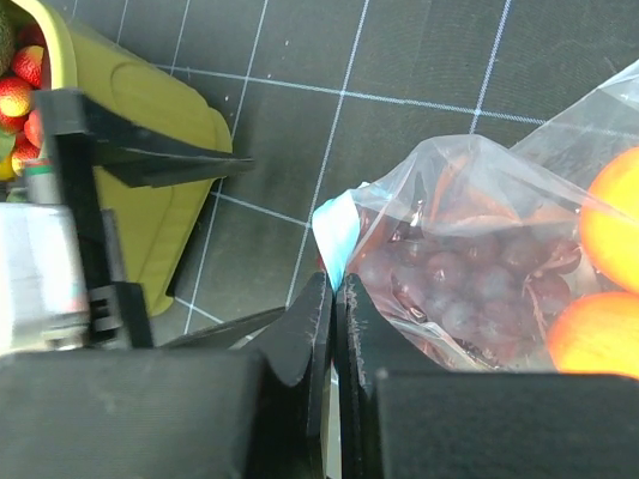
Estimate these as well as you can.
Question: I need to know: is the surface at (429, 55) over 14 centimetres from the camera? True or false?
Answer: True

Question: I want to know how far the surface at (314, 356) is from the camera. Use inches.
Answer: 3.2 inches

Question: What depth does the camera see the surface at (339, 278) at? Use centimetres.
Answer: 13.0 centimetres

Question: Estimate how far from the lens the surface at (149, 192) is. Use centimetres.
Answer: 34.9 centimetres

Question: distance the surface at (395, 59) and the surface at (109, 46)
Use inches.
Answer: 8.5 inches

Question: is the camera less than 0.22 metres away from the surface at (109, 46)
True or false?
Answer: False

